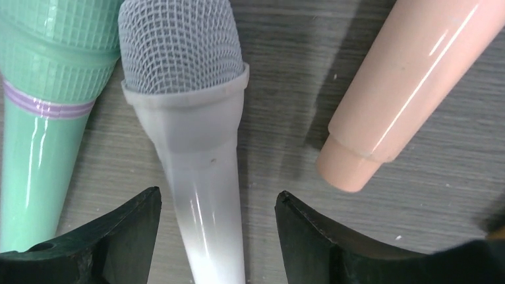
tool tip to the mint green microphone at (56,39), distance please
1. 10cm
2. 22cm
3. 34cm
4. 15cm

1.

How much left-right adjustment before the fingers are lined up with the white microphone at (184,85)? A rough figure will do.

left: 1cm

